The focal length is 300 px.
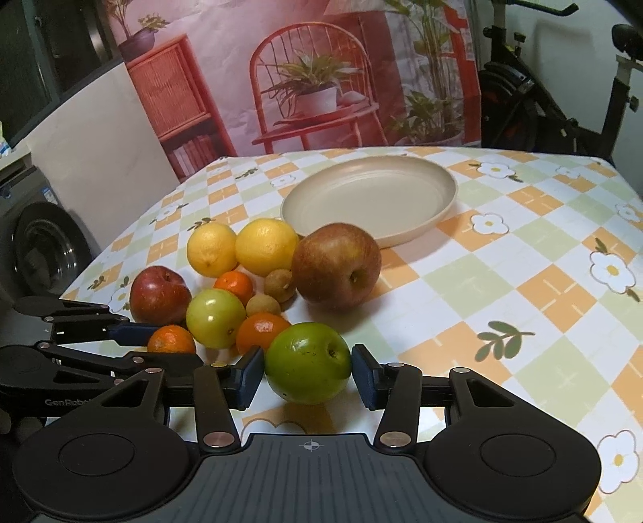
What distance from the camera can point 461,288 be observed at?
0.21 metres

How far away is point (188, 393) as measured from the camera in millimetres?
89

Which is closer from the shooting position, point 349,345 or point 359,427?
point 359,427

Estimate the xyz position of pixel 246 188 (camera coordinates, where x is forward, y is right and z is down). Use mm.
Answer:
(489, -105, -159)

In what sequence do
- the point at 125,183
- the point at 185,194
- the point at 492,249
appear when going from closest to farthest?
the point at 492,249, the point at 185,194, the point at 125,183

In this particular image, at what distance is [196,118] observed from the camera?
2.603 ft

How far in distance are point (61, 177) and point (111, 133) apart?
329 mm

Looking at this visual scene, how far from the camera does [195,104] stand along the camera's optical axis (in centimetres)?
76.3

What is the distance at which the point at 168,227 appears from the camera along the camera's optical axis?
0.47 metres

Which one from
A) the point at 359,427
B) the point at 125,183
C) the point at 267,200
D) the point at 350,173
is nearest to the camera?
the point at 359,427

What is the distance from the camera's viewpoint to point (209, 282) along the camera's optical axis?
12.31 inches

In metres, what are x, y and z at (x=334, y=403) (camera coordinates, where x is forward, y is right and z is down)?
(0.178, 0.016, 0.077)

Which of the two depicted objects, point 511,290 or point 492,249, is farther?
point 492,249

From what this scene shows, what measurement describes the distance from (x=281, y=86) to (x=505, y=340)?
0.94 meters

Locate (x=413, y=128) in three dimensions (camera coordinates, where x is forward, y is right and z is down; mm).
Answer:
(1001, 404, -587)

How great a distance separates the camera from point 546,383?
0.14 metres

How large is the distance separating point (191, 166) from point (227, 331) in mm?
847

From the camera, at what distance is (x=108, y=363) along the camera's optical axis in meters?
0.14

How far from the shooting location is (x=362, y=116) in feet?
3.06

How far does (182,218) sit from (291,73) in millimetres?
653

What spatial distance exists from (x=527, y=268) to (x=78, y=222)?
1598 mm

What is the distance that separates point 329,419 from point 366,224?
20.4 centimetres

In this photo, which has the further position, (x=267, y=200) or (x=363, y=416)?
(x=267, y=200)
